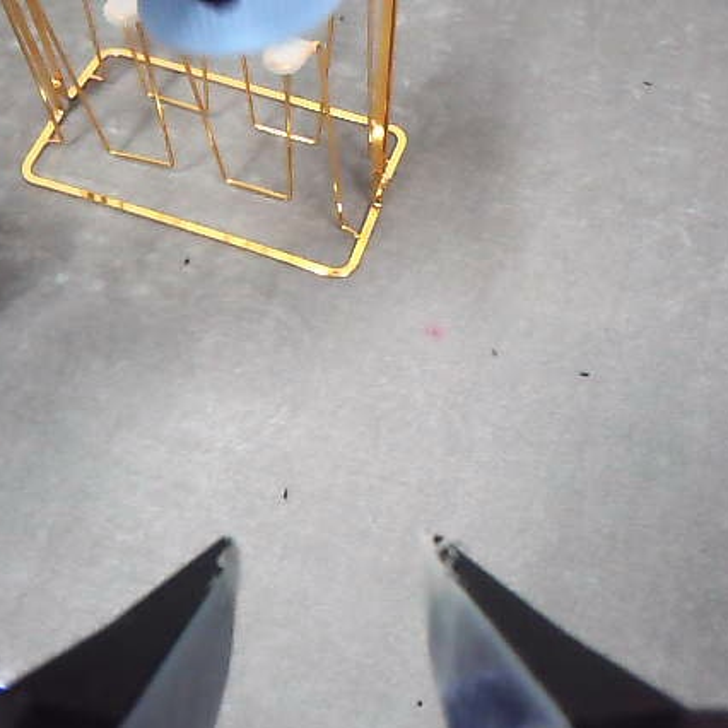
> how far in front of the tool tip is the blue cup located at 204,26, along the approach
a: 79.4cm b: 37.4cm c: 17.6cm
c
> need to line up on the blue cup located at 204,26, how much each way
a: left: 4.6cm / down: 9.8cm b: left: 4.6cm / up: 9.8cm c: right: 4.6cm / up: 9.8cm d: right: 4.6cm / down: 9.8cm
b
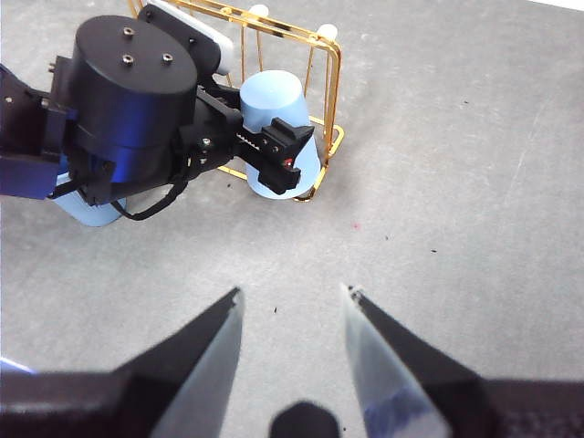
> how far in front of the tool tip is the blue cup located at 270,95, along the approach
a: 25.8cm b: 15.7cm
a
> need to line up on the blue cup located at 270,95, how much each way
a: right: 2.4cm / up: 4.2cm b: left: 2.4cm / down: 4.2cm c: left: 2.4cm / up: 4.2cm d: right: 2.4cm / down: 4.2cm
c
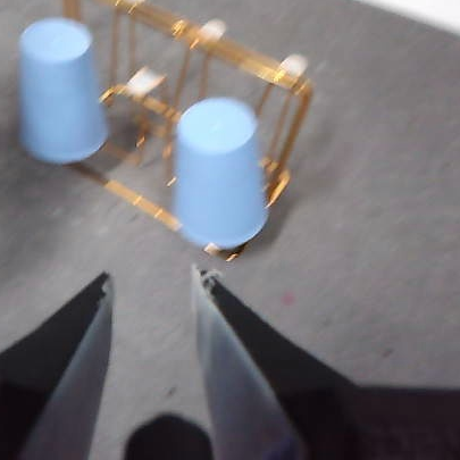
> how far in front of the tool tip is the pale blue cup located at 64,130, along the approach
a: 30.9cm b: 14.8cm c: 7.1cm d: 3.4cm
a
